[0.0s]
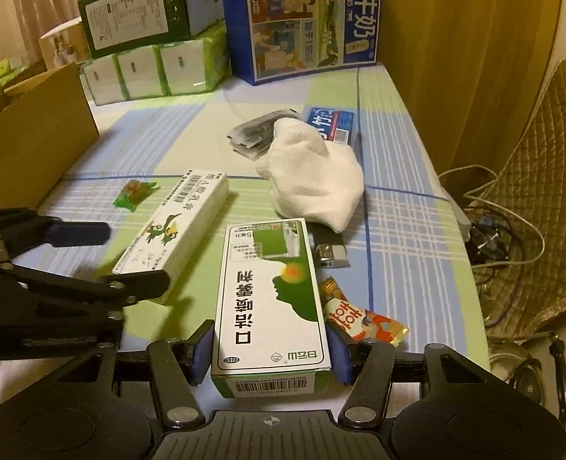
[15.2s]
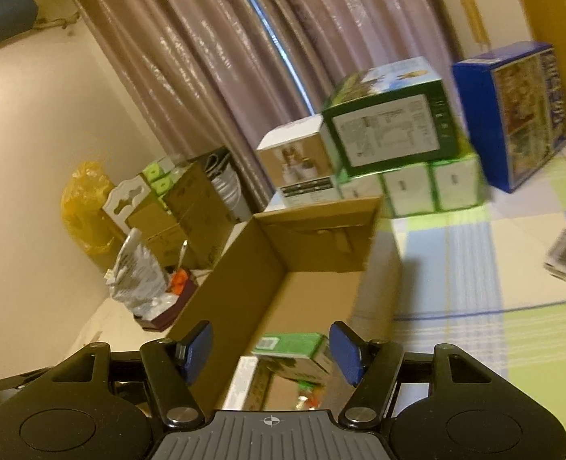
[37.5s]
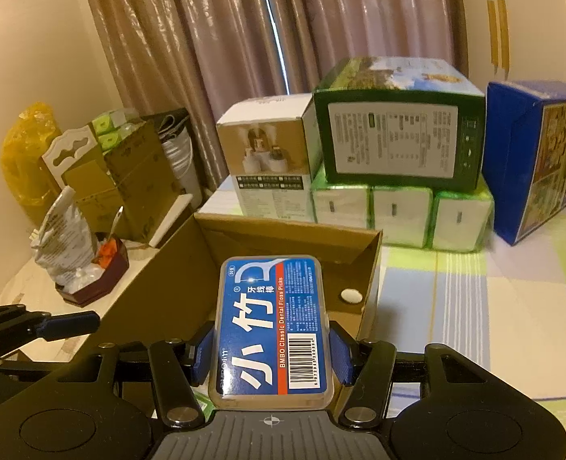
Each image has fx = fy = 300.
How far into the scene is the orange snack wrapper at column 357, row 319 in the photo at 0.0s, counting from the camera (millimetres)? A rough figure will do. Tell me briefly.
Estimated at 170 millimeters.
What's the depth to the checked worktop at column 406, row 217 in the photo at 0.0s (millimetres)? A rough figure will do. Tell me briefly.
258 millimeters from the camera.
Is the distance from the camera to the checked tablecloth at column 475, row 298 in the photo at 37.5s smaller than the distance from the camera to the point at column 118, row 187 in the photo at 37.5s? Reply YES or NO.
YES
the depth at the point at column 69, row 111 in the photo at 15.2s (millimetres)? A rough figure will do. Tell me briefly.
Depth: 1402 millimeters.
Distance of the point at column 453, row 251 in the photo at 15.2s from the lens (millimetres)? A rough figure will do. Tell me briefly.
Somewhere near 405 millimeters.
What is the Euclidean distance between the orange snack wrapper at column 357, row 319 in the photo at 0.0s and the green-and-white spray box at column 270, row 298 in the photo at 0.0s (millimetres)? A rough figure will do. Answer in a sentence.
The distance is about 62 millimeters.
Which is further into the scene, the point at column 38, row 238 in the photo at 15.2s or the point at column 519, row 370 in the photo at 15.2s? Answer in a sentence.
It would be the point at column 38, row 238 in the photo at 15.2s.
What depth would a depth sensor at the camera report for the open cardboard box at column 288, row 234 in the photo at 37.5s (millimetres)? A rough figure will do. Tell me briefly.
About 298 millimeters.
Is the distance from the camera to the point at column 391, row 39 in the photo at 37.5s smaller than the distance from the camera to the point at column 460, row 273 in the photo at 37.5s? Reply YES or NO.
NO
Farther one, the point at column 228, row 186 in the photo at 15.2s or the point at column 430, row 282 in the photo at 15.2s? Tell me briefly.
The point at column 228, row 186 in the photo at 15.2s.
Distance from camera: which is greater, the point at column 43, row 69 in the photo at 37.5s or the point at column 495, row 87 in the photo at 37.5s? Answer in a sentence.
The point at column 43, row 69 in the photo at 37.5s, it's more distant.
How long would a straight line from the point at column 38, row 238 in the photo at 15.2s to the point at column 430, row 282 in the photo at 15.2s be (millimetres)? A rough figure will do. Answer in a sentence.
That's roughly 1704 millimeters.
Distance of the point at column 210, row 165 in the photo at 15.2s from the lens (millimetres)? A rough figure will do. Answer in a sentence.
That's 1577 millimeters.
